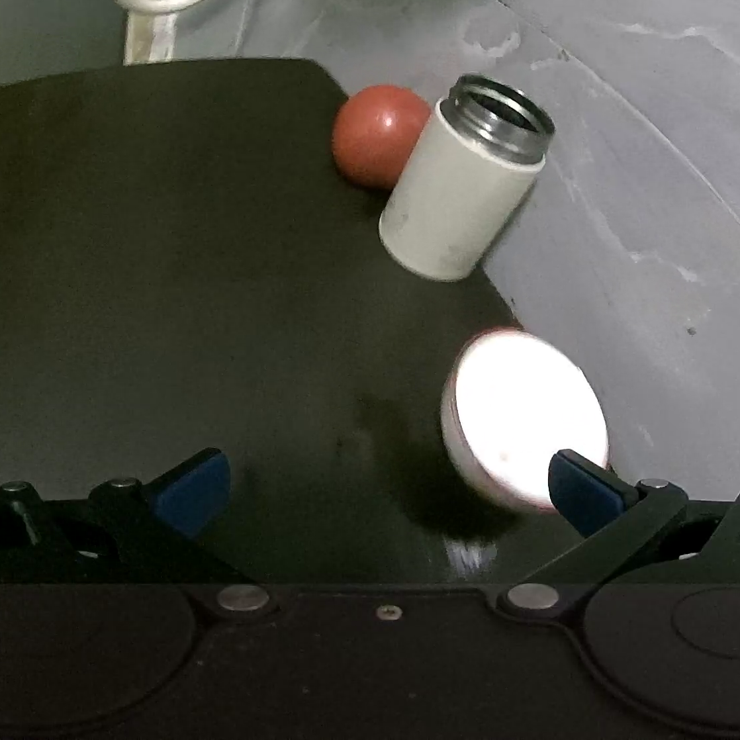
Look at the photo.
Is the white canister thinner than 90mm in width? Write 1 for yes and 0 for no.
1
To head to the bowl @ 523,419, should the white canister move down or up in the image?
down
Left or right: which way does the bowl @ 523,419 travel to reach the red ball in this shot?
left
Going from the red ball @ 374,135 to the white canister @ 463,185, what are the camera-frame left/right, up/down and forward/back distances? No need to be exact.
46mm to the right / 42mm down / 36mm back
